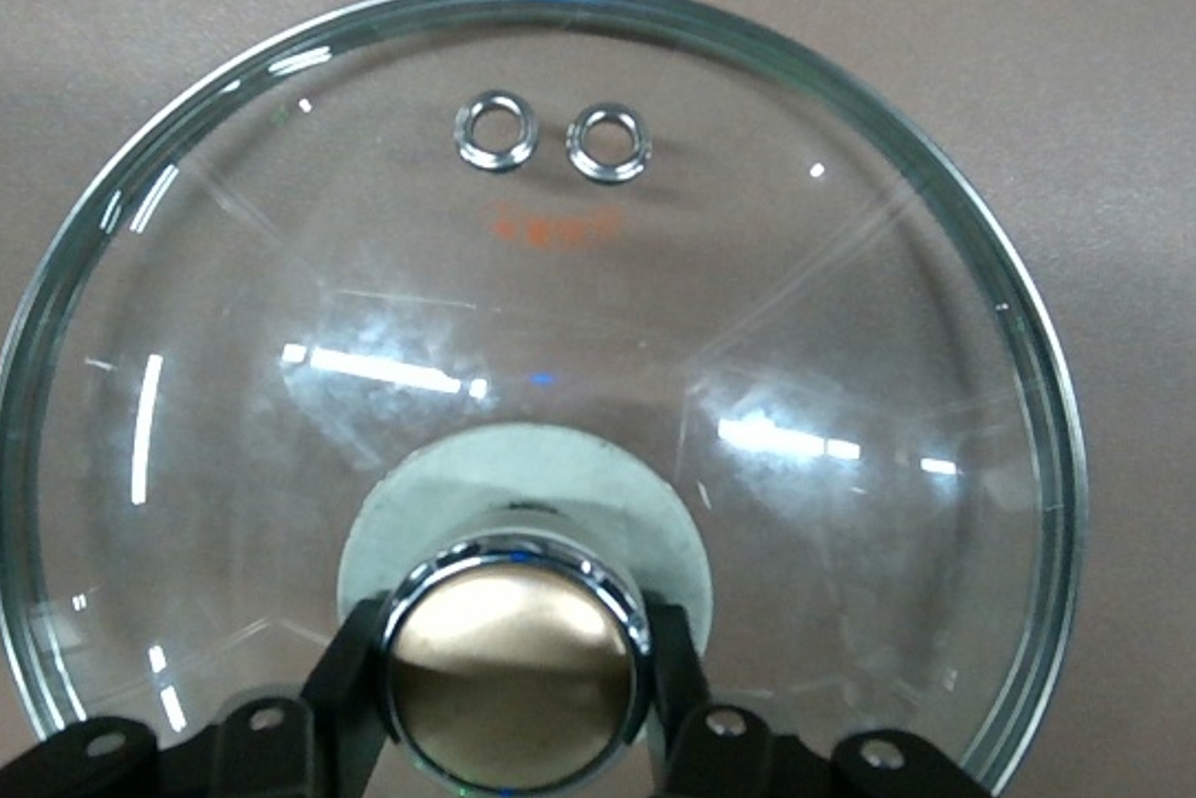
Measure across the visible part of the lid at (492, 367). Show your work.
Physical size ≈ 22.2 cm
Endpoints: (10, 342), (1070, 399)
Size in the image = √((1070 - 10)² + (399 - 342)²) = 1062 px
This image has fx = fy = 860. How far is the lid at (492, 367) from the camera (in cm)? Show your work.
Distance from the camera = focal length × physical size / size in the image = 860 × 22.2 / 1062 = 18.0 cm
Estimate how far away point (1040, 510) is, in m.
0.19
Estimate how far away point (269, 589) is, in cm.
20.8
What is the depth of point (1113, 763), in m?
0.22
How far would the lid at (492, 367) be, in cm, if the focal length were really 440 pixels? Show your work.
Distance from the camera = focal length × physical size / size in the image = 440 × 22.2 / 1062 = 9.2 cm
